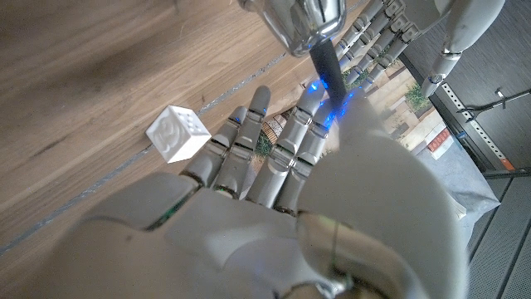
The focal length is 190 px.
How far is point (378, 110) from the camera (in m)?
0.71
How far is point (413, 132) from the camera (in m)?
0.72
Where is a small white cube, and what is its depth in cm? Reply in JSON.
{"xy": [177, 133], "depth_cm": 24.7}
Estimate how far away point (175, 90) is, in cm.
23.1
